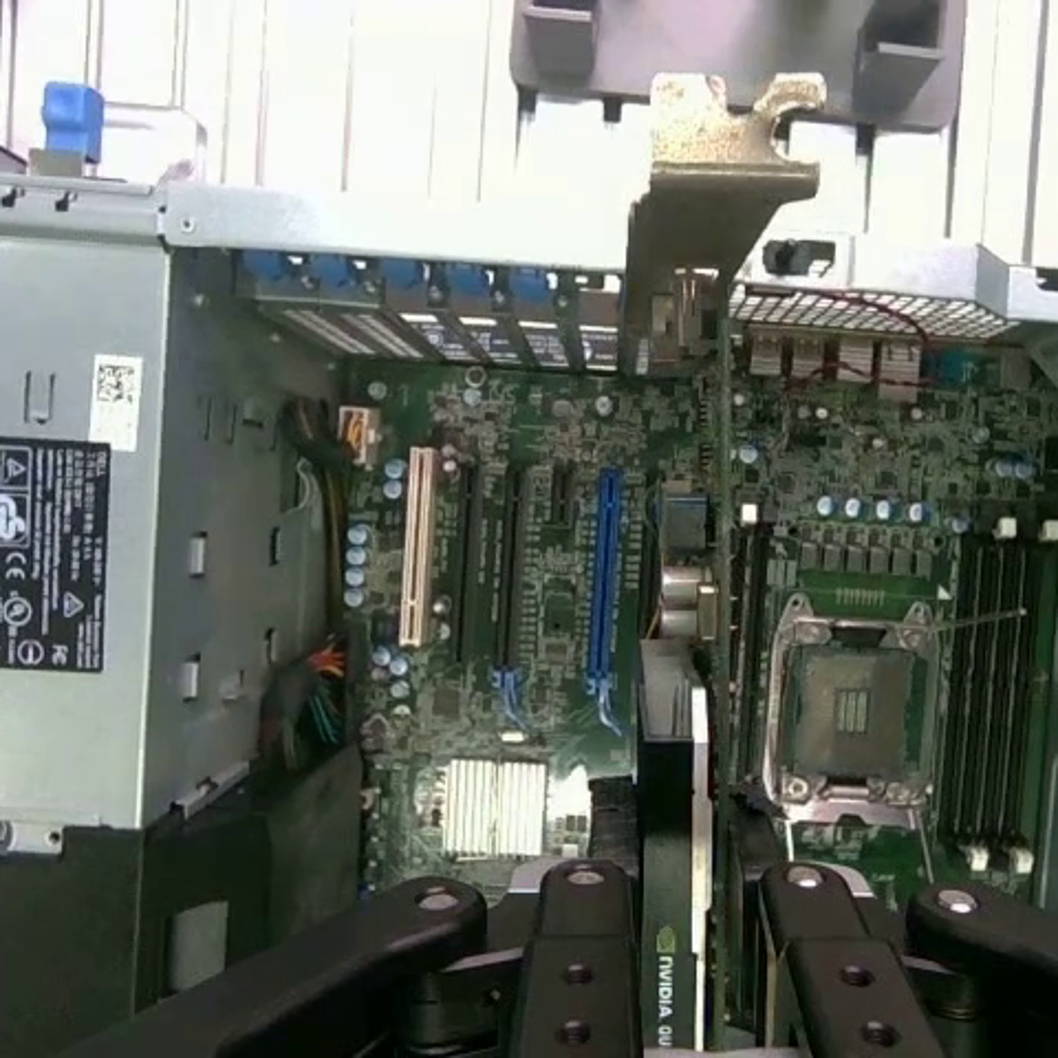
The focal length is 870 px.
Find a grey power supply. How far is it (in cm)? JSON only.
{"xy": [67, 532], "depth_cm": 23.7}
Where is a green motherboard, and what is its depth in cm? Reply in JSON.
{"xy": [860, 488], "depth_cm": 39.0}
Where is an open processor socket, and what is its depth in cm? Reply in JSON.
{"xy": [849, 715], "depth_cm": 39.1}
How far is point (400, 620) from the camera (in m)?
0.37
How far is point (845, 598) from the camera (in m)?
0.39
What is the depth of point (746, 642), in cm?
38.9
